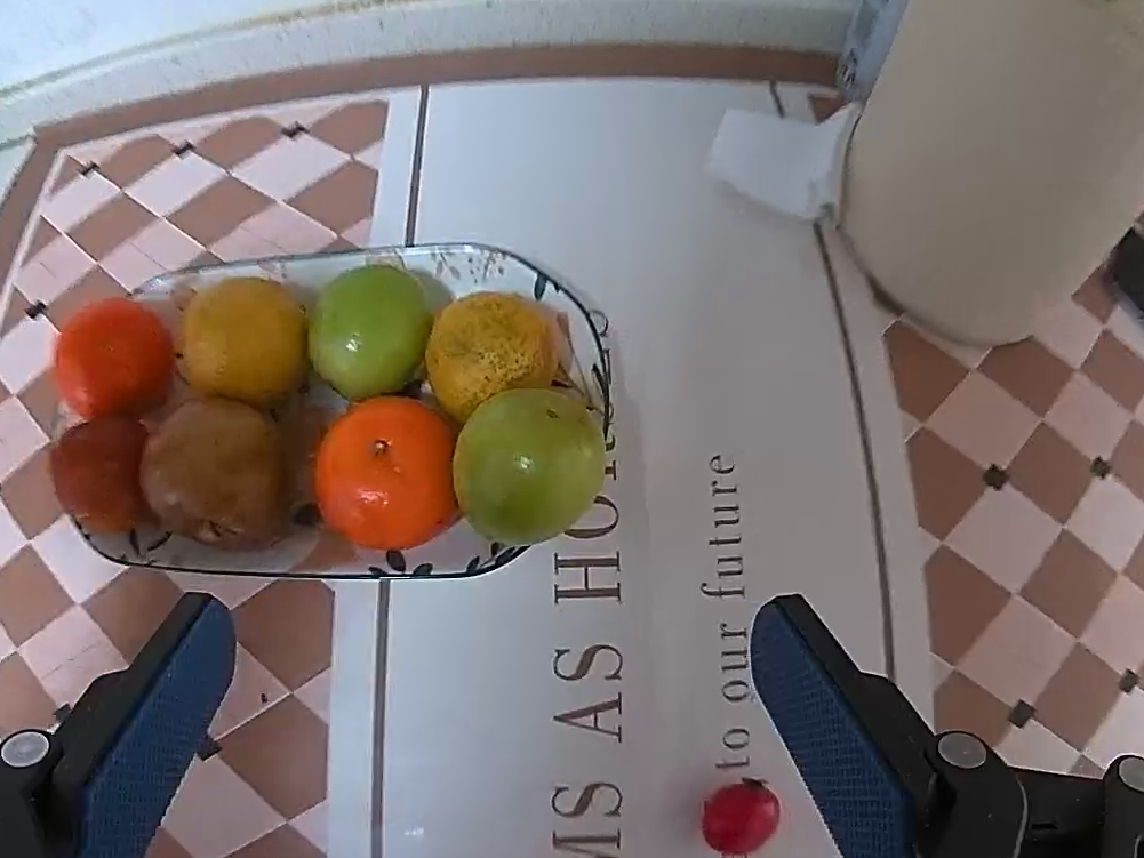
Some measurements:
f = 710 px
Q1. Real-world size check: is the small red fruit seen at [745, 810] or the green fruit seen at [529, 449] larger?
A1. the green fruit

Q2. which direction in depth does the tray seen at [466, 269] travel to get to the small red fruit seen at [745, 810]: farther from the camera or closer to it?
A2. closer

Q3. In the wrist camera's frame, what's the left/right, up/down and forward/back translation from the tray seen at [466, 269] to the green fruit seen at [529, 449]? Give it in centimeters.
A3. right: 2 centimeters; down: 8 centimeters; back: 9 centimeters

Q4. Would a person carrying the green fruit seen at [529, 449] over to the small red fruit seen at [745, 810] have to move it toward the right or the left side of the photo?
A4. right

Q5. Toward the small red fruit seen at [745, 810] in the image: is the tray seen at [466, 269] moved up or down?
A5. down

